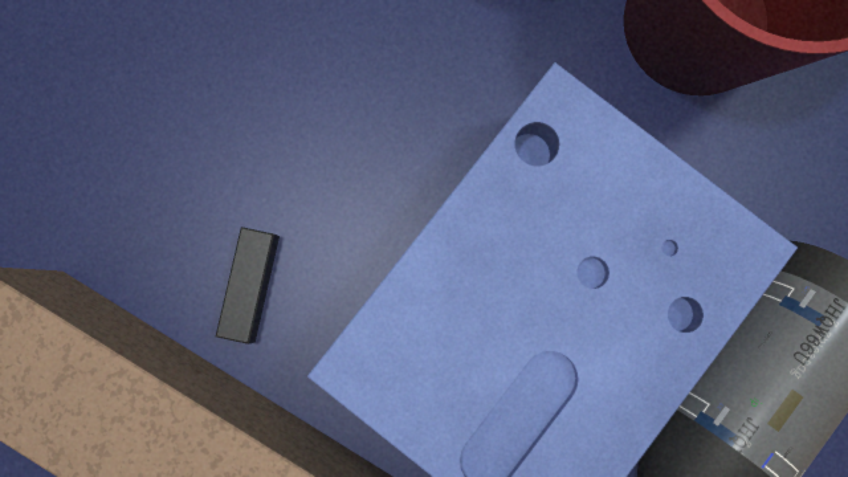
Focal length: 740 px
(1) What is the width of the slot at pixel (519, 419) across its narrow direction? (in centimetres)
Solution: 2 cm
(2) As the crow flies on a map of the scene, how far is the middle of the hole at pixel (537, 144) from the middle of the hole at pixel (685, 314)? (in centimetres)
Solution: 8 cm
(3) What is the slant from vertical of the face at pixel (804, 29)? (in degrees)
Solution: 7°
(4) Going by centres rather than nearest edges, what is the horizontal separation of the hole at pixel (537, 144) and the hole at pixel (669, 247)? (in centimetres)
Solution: 6 cm
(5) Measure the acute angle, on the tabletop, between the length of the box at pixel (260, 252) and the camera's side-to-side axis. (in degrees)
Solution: 78°
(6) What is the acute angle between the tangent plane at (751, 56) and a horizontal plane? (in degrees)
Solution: 83°
